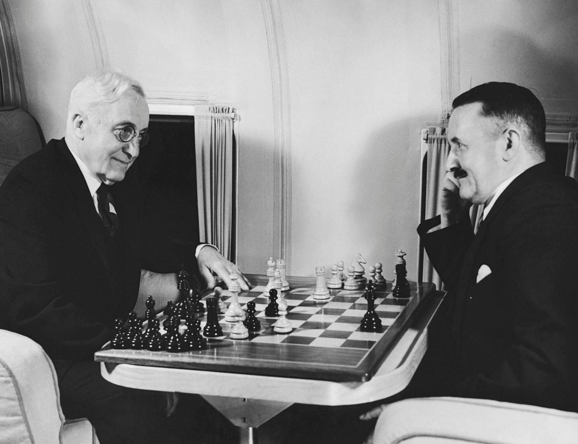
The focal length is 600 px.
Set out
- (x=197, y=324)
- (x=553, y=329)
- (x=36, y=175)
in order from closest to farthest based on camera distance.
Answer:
1. (x=553, y=329)
2. (x=197, y=324)
3. (x=36, y=175)

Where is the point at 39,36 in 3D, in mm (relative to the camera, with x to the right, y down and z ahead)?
(-1893, -1405, 4551)

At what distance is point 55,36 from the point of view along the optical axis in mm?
4551

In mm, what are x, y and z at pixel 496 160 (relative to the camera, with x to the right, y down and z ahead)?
(780, -232, 2264)

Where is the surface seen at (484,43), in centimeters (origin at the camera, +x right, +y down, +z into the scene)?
(131, -119, 400)

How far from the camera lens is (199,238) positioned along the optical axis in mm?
4586

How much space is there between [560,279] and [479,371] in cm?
49

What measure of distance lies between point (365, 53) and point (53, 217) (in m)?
2.57

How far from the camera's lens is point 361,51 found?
13.8 ft

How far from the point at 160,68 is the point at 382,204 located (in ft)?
6.31

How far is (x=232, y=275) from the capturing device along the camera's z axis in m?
2.63

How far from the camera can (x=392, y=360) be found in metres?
2.00

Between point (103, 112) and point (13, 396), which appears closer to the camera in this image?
point (13, 396)

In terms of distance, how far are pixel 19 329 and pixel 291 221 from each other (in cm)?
250

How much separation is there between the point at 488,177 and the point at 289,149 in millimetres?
2322

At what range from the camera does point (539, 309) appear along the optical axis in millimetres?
1753

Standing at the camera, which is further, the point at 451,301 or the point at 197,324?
the point at 451,301

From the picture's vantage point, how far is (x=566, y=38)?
12.7ft

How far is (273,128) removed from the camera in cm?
445

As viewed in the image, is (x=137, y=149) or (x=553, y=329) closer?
(x=553, y=329)

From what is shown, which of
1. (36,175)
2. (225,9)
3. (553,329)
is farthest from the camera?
(225,9)

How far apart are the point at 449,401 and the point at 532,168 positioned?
35.1 inches

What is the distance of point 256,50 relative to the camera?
4371 mm
